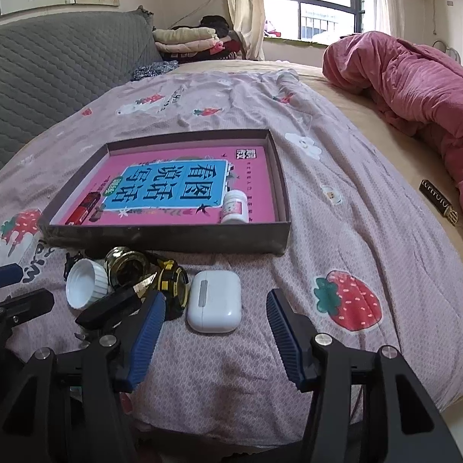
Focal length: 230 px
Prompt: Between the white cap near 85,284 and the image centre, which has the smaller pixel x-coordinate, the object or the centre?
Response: the object

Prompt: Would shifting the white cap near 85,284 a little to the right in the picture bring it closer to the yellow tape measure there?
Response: yes

